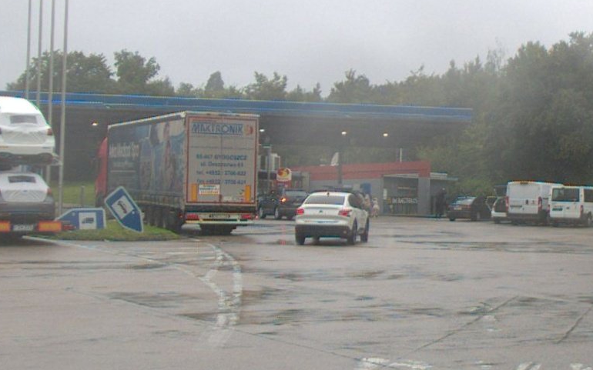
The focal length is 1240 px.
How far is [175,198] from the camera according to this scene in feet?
139

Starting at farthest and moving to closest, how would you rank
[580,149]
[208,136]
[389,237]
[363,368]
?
1. [580,149]
2. [208,136]
3. [389,237]
4. [363,368]

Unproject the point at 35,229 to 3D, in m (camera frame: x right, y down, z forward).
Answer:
(-6.60, 1.10, 32.65)

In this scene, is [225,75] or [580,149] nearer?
[225,75]

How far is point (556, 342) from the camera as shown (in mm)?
12428

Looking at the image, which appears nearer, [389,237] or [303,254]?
[389,237]

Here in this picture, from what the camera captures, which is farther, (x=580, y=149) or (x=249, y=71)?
(x=580, y=149)

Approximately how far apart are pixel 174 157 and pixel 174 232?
13.3ft

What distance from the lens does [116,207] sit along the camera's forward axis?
3854 cm

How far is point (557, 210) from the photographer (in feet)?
202

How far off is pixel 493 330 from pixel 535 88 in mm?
61372

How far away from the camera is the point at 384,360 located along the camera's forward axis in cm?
1124

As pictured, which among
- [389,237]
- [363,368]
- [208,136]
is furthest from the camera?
[208,136]

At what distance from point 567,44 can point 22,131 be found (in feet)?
159

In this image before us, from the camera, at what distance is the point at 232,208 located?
140 feet

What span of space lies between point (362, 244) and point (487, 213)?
3202cm

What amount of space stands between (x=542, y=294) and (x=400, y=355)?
7539 mm

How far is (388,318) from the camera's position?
14765 mm

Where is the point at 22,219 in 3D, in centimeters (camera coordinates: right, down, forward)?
(-688, 83, 3242)

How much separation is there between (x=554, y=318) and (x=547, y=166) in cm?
6049

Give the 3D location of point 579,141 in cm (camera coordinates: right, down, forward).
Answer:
(1590, -234, 6882)

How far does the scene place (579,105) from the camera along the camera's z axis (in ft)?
227

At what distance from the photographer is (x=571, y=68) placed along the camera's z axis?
7342cm
